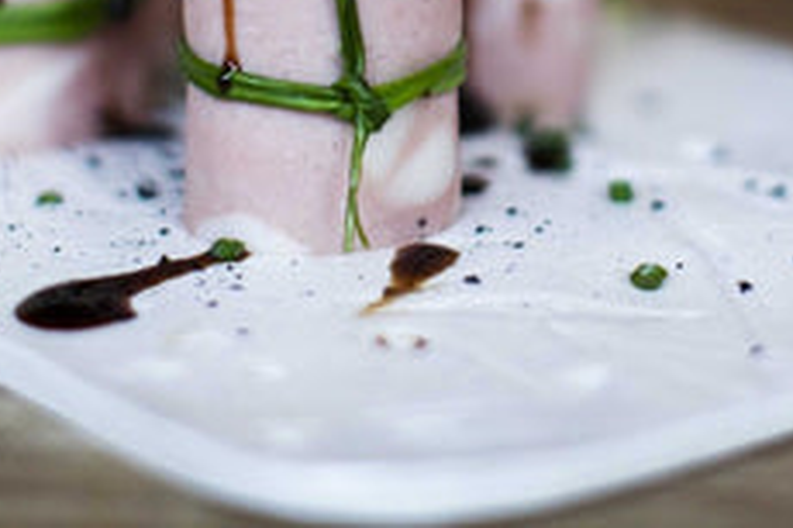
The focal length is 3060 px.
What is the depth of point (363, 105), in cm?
40.6
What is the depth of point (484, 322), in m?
0.39
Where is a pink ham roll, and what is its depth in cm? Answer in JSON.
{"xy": [305, 46], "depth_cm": 40.7}
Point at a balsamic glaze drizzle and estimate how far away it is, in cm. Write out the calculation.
Location: (105, 295)
Edges: (18, 319), (246, 253)
Apparent span = √((246 − 18)² + (319 − 253)²) = 237 px
Actual span ≈ 3.0 cm
Depth = focal length × actual span ÷ apparent span = 3060 × 3.0 ÷ 237 = 38.7 cm
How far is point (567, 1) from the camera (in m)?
0.47
